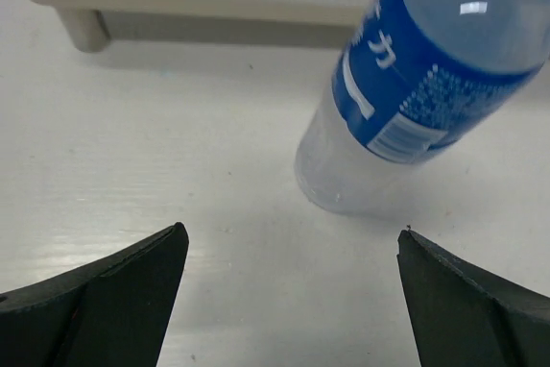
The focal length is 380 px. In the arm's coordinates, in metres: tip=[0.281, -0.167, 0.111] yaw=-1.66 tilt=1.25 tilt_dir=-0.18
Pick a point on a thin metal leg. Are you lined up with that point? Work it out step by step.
Thin metal leg: at (83, 24)
Spot straight below the gripper: (257, 272)
Offset right in the picture ~ -0.122 m
Offset up in the picture ~ 0.145 m
Picture right, in the arm's axes = (cos(yaw), sin(yaw)) = (cos(-1.66), sin(-1.66)) = (-0.089, -0.996)
Picture up, in the arm's axes = (-sin(yaw), cos(yaw)) = (0.996, -0.089)
Move = offset right * picture right + offset up * picture up = -0.122 * (-0.089, -0.996) + 0.145 * (0.996, -0.089) = (0.155, 0.109) m
New position = tip + move = (0.281, -0.167) + (0.155, 0.109) = (0.436, -0.058) m
Length of the move = sqrt(0.155**2 + 0.109**2) = 0.189 m
Lined up (within 0.02 m)? 0.189 >= 0.02, so no
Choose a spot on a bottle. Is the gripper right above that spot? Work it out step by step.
Bottle: at (455, 34)
Spot straight below the gripper: (257, 272)
Offset right in the picture ~ 0.035 m
Offset up in the picture ~ 0.049 m
Picture right, in the arm's axes = (cos(yaw), sin(yaw)) = (cos(-1.66), sin(-1.66)) = (-0.089, -0.996)
Picture up, in the arm's axes = (-sin(yaw), cos(yaw)) = (0.996, -0.089)
Move = offset right * picture right + offset up * picture up = 0.035 * (-0.089, -0.996) + 0.049 * (0.996, -0.089) = (0.046, -0.039) m
New position = tip + move = (0.281, -0.167) + (0.046, -0.039) = (0.327, -0.206) m
Length of the move = sqrt(0.046**2 + (-0.039)**2) = 0.060 m
Lined up (within 0.02 m)? 0.060 >= 0.02, so no
